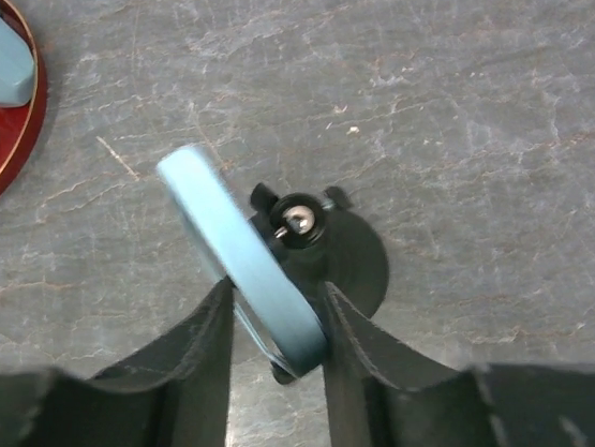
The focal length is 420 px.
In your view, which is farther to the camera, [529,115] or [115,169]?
[115,169]

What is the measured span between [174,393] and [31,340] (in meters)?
0.39

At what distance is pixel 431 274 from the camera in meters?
0.35

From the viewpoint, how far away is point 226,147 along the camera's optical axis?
15.63 inches

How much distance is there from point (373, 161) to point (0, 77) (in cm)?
35.6

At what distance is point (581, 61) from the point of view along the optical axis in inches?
14.71

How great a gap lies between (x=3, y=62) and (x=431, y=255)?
42.2cm

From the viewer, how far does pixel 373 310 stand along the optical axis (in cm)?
34.1

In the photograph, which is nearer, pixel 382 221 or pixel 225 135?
pixel 382 221

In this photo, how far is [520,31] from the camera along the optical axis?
15.26 inches

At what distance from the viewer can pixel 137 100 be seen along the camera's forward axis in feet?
1.38

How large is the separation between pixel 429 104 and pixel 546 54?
111 mm

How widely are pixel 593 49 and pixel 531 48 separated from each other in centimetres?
5.0

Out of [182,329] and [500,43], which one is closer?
[182,329]

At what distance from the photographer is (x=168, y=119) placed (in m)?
0.41

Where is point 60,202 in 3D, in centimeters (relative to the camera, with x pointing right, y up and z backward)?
(-23.5, 2.1, -40.6)

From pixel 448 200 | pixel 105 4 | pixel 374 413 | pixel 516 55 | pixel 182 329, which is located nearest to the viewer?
pixel 374 413

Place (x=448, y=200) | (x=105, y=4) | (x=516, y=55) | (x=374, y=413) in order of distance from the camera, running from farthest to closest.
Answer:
(x=105, y=4)
(x=516, y=55)
(x=448, y=200)
(x=374, y=413)

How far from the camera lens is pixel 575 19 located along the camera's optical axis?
38.3 cm

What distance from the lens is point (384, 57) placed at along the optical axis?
1.307ft

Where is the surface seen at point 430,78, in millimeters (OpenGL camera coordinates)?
(121, 132, -387)

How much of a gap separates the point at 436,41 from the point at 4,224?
45.6 centimetres

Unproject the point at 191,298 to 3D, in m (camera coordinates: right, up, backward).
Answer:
(-0.094, -0.066, -0.367)
